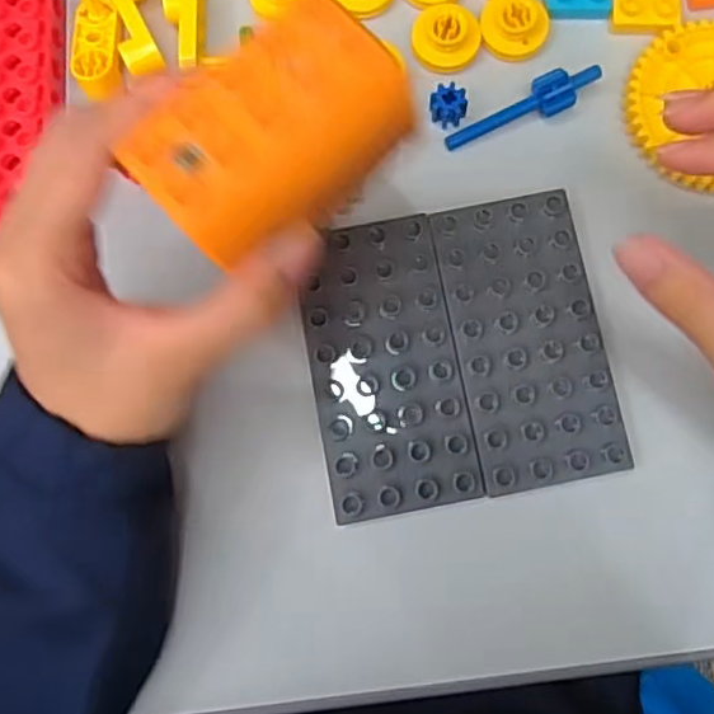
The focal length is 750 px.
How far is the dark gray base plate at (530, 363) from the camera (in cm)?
33.0
